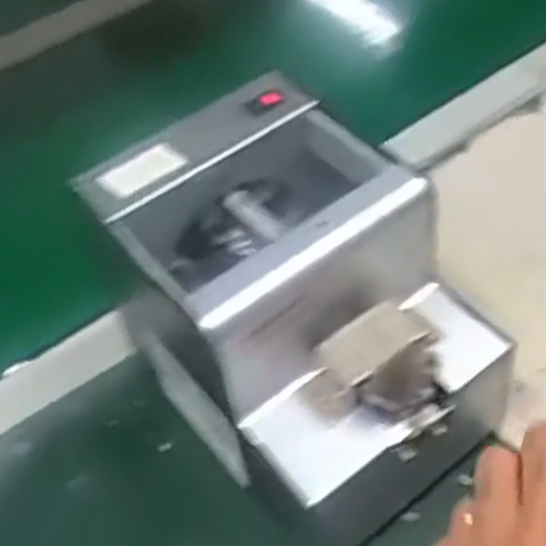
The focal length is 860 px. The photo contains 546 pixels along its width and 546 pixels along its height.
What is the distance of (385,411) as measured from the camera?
383 millimetres

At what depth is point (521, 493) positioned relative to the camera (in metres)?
0.30

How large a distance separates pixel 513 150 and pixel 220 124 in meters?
0.26

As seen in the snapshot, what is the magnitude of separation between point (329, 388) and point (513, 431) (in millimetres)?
132

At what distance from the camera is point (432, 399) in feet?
1.28

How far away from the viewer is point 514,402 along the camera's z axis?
0.47m

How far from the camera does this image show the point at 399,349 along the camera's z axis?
1.238ft

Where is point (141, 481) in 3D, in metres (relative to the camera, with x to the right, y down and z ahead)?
(-0.070, 0.110, 0.468)

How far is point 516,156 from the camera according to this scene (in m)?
0.58

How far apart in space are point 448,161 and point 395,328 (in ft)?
0.77

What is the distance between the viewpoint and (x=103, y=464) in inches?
18.68

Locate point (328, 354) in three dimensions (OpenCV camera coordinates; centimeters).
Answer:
(2.5, 3.7, 38.8)

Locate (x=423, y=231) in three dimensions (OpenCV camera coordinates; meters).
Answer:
(0.072, -0.020, 0.405)

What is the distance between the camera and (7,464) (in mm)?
475

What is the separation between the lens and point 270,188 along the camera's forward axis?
445mm
